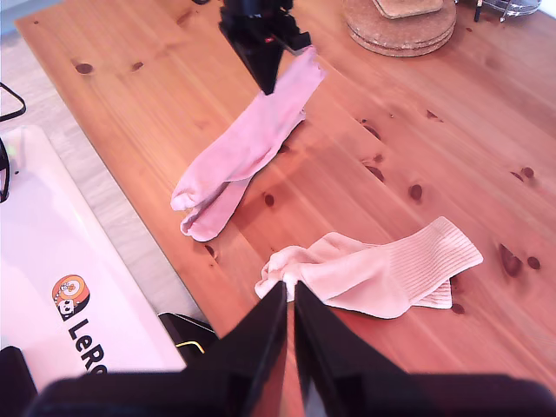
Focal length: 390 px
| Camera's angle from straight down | 31° |
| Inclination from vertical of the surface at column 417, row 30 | 77° |
